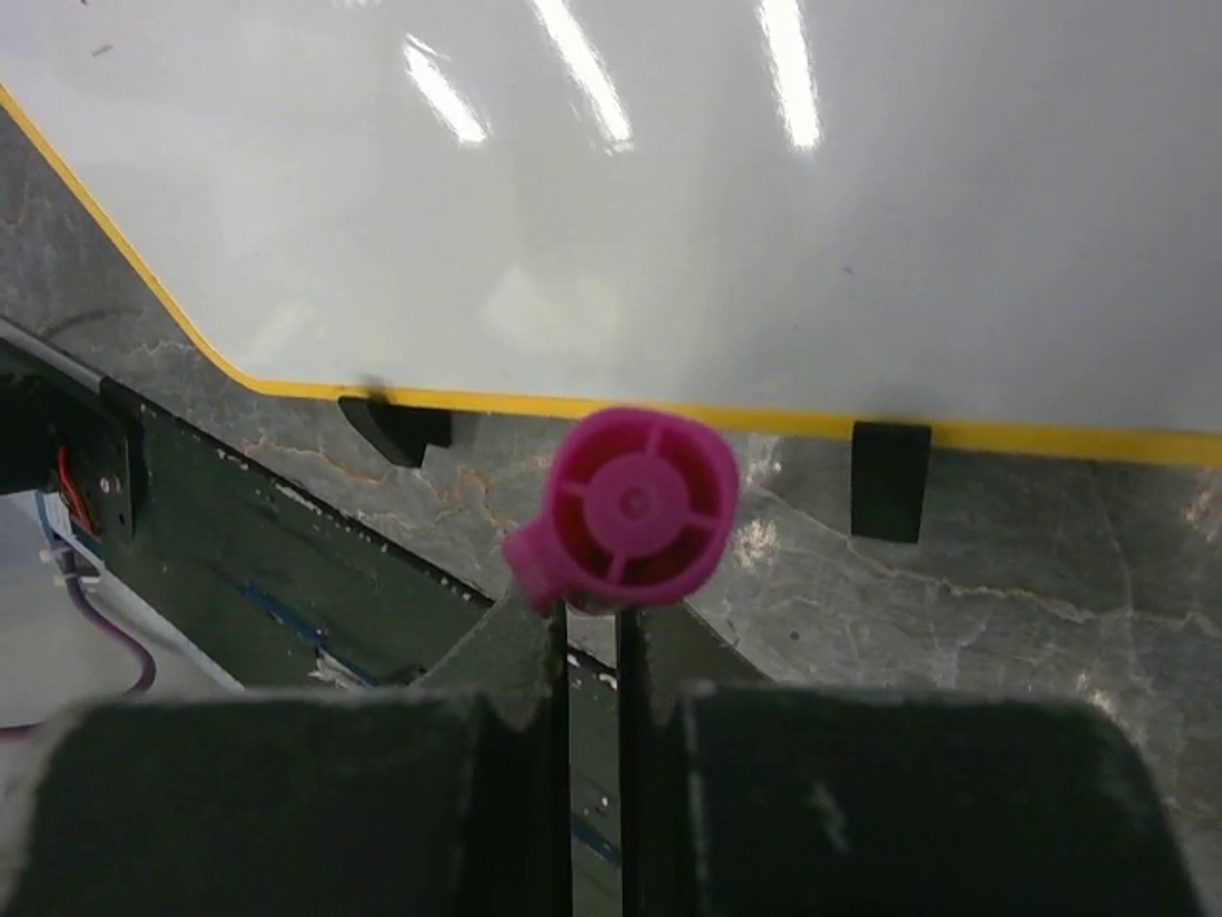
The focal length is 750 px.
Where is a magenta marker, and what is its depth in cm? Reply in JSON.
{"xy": [631, 530], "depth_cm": 6.0}
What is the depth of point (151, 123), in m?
0.184
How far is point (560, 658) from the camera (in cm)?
9.1
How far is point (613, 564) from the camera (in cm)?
6.1
